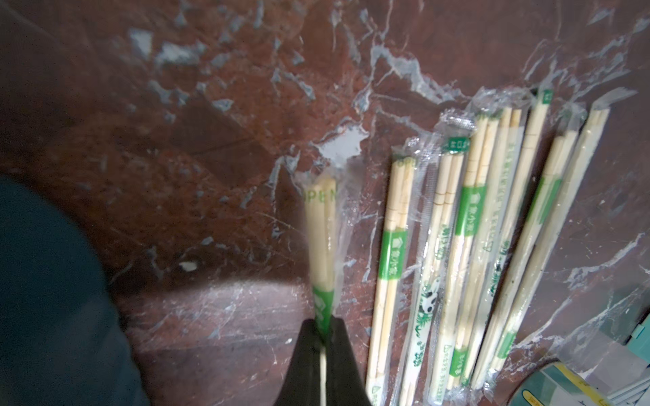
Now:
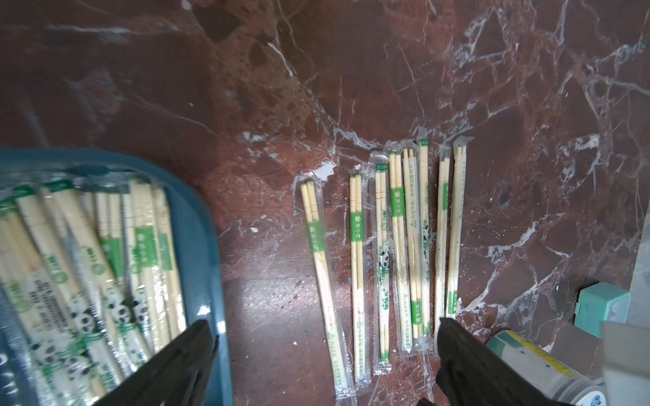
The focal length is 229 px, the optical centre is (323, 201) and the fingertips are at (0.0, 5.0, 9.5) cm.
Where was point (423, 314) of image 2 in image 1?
[466, 365]
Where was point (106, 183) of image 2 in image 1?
out of view
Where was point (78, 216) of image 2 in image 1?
out of view
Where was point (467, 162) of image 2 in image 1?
[599, 141]
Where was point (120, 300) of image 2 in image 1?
out of view
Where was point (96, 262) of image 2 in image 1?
out of view
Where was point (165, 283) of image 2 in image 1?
out of view
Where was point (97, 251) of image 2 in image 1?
out of view
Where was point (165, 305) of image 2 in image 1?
out of view
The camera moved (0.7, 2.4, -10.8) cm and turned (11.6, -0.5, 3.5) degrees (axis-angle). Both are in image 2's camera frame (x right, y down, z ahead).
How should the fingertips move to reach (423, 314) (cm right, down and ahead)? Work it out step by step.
In image 1: (466, 365)
Lens distortion: small
With the camera's turn undone = (466, 365) rotated by (-11.6, 0.5, -3.5) degrees = (510, 438)
Parallax in y = 438 - 314 = 124 px
Pixels from centre = 438 - 201 = 237 px
Depth = (focal length · move down - pixels from centre · move ahead) / parallax = (229 · 2.4 - 237 · (-10.8)) / 124 = (549.6 - (-2559.6)) / 124 = 3109.2 / 124 = 25.1 cm
Right of the camera ≈ 10.9 cm
Down from the camera ≈ 11.6 cm
From the fingertips = (right, down, depth) - fingertips = (10.9, 11.6, 25.1) - (0.0, 5.0, 9.5) = (10.9, 6.6, 15.6) cm
Is that point where the fingertips would close? no
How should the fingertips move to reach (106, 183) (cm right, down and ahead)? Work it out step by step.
In image 1: out of view, so can't triangulate
Depth by eye ≈ 15.5 cm
Right of the camera = (x - centre x) · depth / focal length = (106 - 323) · 15.5 / 229 = -14.7 cm
Down from the camera = (y - centre y) · depth / focal length = (183 - 201) · 15.5 / 229 = -1.2 cm
From the fingertips = (right, down, depth) - fingertips = (-14.7, -1.2, 15.5) - (0.0, 5.0, 9.5) = (-14.7, -6.2, 6.0) cm
Is that point where the fingertips would close? no
